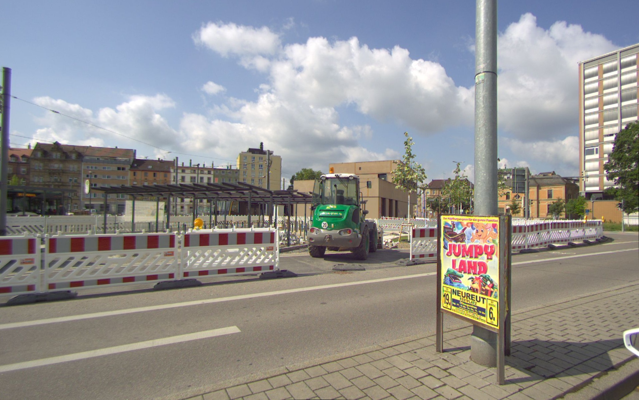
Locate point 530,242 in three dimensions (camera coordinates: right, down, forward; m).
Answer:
(8.68, 1.62, 13.62)

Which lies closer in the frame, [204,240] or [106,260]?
[204,240]

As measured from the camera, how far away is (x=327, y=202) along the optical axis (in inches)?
401

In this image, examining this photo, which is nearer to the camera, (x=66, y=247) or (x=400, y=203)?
(x=66, y=247)

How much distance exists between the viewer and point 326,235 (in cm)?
986

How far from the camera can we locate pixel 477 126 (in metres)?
2.92

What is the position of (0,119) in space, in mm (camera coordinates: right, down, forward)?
(-13200, -3253, 13457)

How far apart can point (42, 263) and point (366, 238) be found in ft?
33.6

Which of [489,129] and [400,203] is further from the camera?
[400,203]

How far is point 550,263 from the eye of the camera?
372 inches

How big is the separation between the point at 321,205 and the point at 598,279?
22.5 feet

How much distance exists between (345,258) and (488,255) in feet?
17.0

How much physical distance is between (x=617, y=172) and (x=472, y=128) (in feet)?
220

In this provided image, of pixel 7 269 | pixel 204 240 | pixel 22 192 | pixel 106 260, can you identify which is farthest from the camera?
pixel 22 192

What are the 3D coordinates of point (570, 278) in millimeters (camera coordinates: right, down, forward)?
(5297, 1551, 6993)

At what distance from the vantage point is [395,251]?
11622 mm

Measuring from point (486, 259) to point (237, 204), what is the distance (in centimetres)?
2607

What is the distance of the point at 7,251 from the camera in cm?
539

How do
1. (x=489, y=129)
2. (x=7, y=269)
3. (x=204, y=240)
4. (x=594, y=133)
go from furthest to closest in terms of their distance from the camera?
(x=594, y=133) → (x=7, y=269) → (x=204, y=240) → (x=489, y=129)

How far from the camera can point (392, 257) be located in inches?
419

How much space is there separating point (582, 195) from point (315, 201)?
9000 centimetres

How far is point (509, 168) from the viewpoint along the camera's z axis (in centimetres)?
3353

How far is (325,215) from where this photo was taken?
990cm
